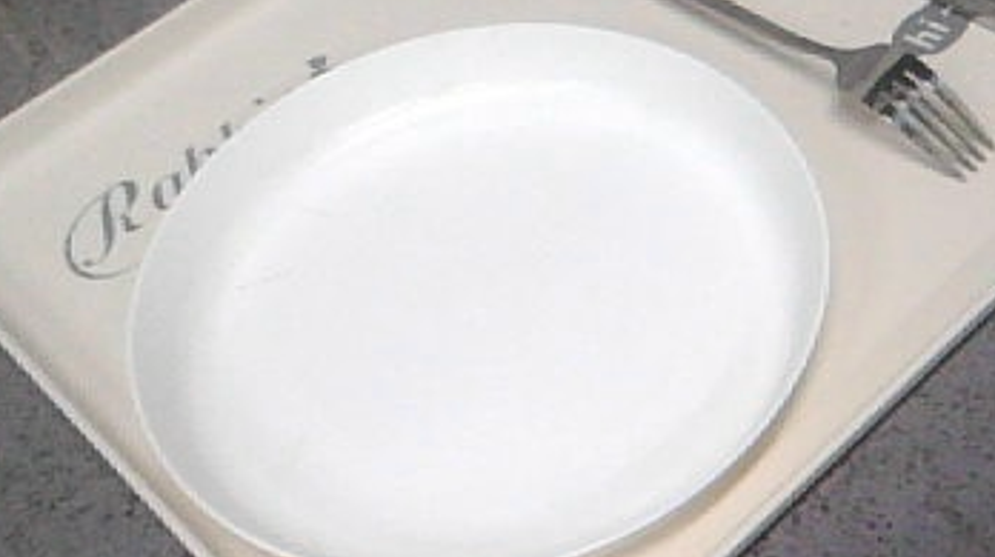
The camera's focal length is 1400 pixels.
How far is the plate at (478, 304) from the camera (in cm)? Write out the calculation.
Real size: about 18.0 cm
Edges: (134, 343), (827, 266)
Size in the image = sqrt((827 - 134)^2 + (343 - 266)^2) = 697 px
Depth = focal length * real size / size in the image = 1400 * 18.0 / 697 = 36.2 cm
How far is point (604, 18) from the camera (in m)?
0.448
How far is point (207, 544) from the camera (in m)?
0.343
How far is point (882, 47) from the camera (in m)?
0.405
